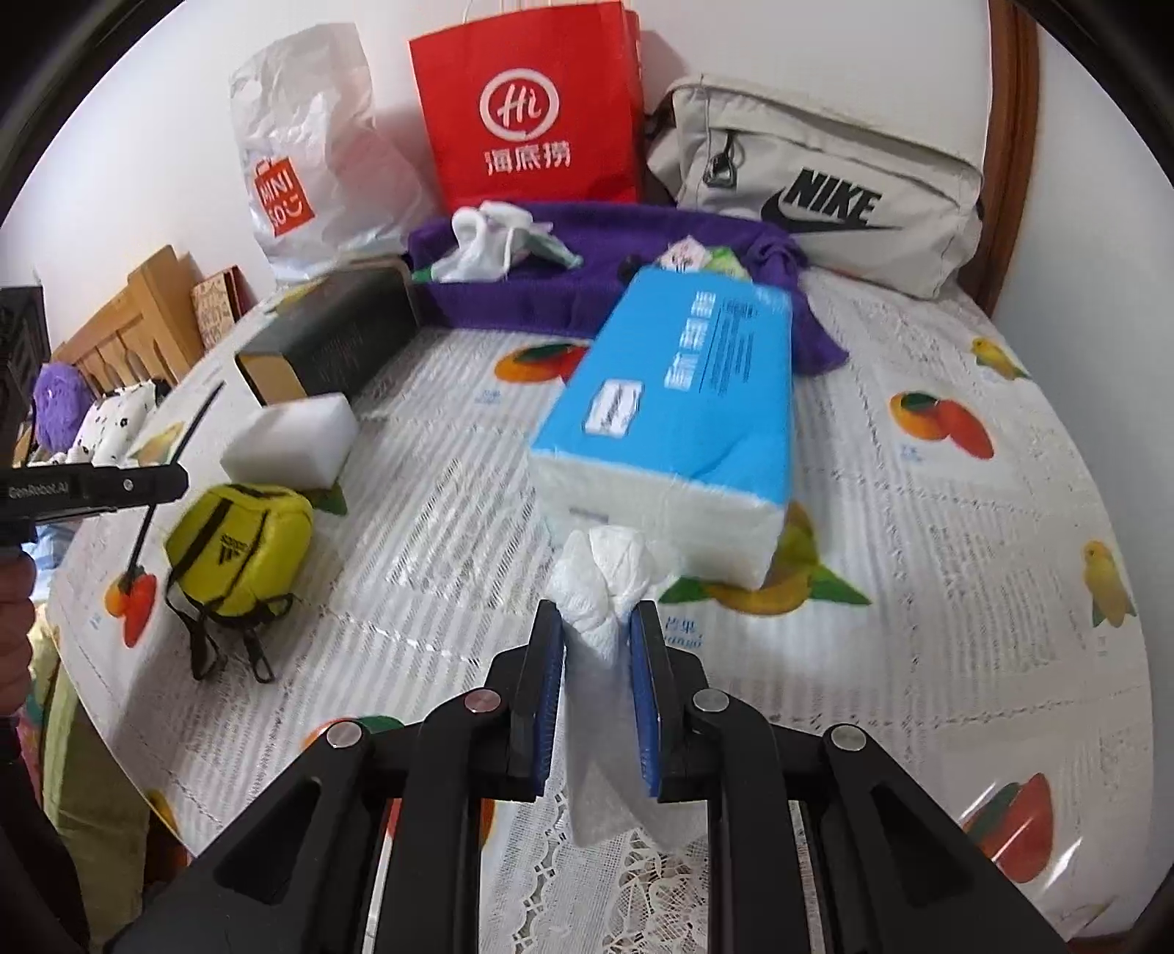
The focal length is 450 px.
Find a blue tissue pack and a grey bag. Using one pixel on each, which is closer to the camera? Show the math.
Blue tissue pack: at (666, 435), depth ≈ 14.5 cm
Grey bag: at (874, 207), depth ≈ 29.7 cm
Depths: 14.5 < 29.7
Closer: blue tissue pack
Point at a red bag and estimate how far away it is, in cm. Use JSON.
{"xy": [556, 137], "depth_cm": 35.8}
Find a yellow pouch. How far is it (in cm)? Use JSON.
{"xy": [238, 548], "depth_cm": 17.1}
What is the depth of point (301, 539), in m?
0.180
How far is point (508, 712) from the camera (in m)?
0.073
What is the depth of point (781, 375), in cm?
16.4
